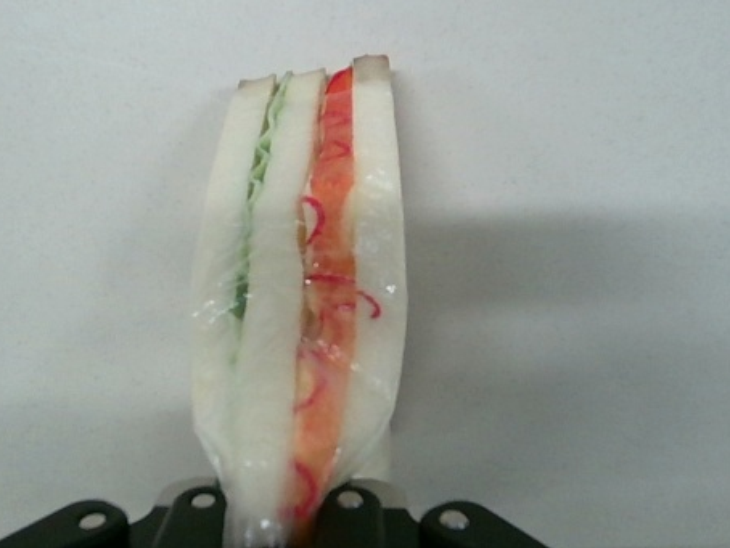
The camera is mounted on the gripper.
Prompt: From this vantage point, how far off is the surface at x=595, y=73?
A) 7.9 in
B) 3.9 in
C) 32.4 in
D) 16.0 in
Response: A

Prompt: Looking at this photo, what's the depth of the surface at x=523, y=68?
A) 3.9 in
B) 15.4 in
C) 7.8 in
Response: C

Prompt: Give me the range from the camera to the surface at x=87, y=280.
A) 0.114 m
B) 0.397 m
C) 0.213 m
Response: C

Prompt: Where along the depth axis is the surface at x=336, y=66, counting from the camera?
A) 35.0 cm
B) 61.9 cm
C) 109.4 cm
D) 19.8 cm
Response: D

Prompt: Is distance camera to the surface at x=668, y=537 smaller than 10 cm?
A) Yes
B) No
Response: B

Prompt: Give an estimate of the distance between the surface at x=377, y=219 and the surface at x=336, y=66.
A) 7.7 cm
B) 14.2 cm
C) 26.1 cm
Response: A

